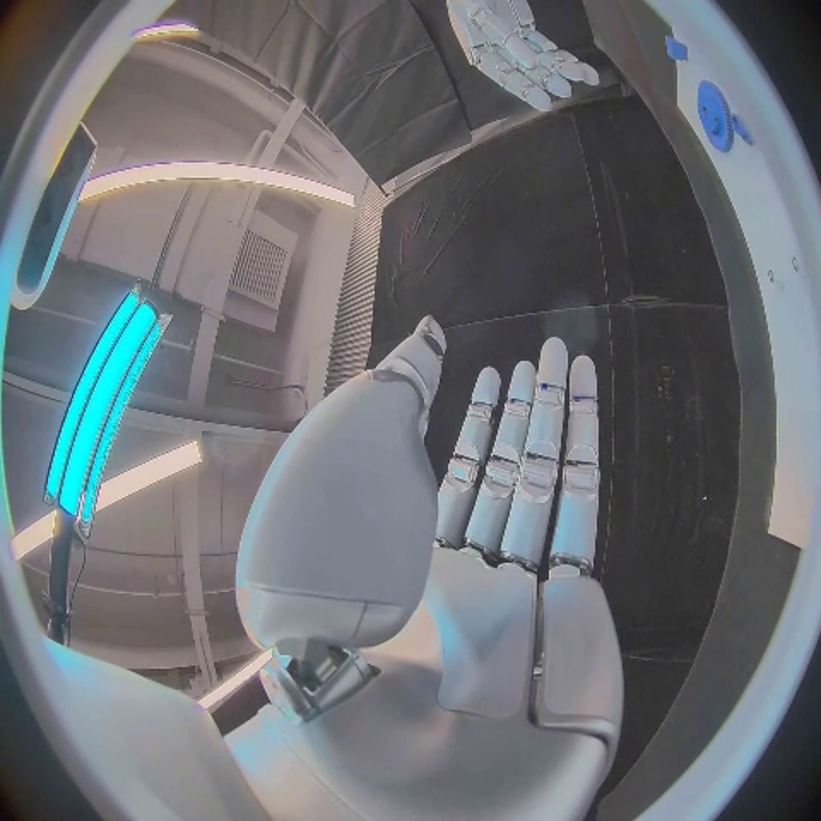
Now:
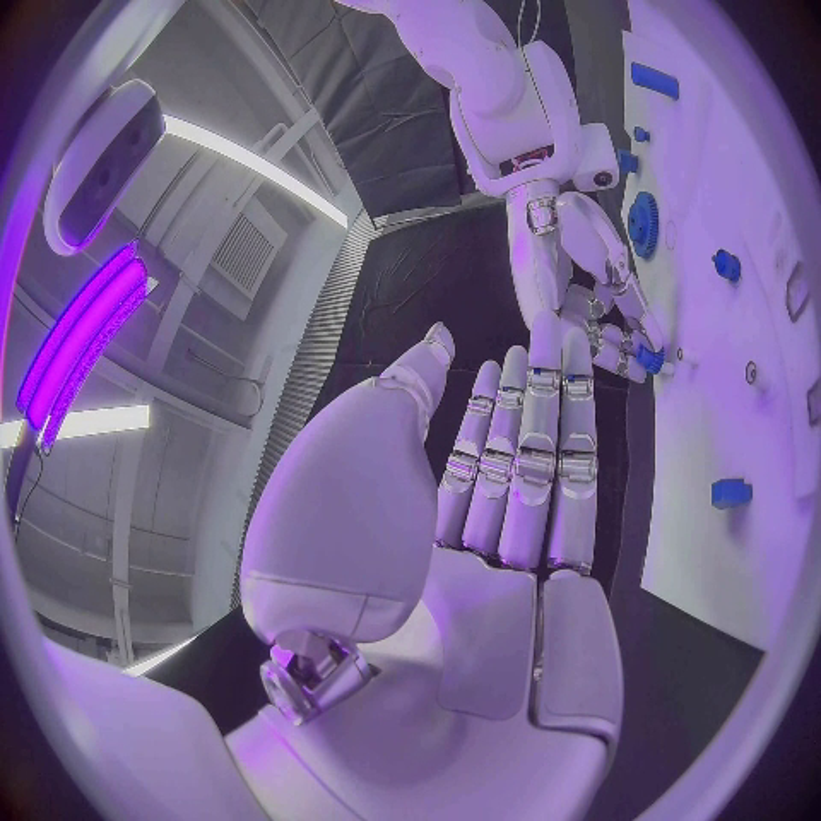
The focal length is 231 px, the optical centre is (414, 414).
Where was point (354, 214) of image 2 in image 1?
[361, 189]
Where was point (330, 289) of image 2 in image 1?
[353, 273]
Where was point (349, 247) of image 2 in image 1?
[363, 223]
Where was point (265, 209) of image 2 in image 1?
[270, 217]
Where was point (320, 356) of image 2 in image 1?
[356, 343]
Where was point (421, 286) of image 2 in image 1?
[449, 238]
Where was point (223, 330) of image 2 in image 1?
[255, 347]
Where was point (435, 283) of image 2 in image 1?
[464, 230]
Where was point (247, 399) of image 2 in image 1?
[292, 405]
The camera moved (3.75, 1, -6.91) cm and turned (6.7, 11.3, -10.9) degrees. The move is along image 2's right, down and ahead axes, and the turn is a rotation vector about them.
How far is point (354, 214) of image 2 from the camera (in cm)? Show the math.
Match in image 1: (361, 189)
Lens distortion: too large to triangulate
Estimated depth ≈ 178.9 cm
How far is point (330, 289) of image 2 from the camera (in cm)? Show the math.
Match in image 1: (353, 273)
Lens distortion: too large to triangulate
Estimated depth ≈ 165.6 cm
